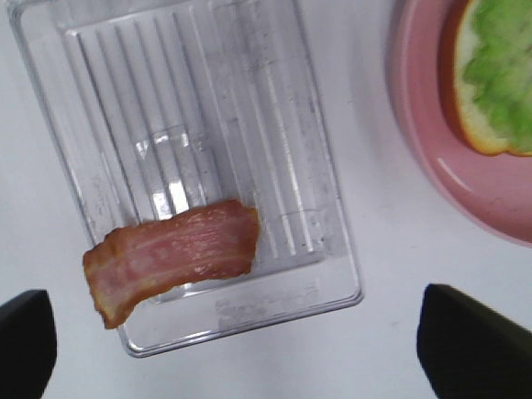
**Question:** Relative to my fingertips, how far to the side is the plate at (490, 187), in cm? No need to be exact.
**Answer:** 16 centimeters to the right

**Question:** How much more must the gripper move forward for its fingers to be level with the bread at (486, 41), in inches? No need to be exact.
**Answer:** approximately 6 inches

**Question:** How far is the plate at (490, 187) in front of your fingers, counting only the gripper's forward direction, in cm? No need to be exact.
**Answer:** approximately 16 centimeters

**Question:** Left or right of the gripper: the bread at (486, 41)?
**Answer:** right

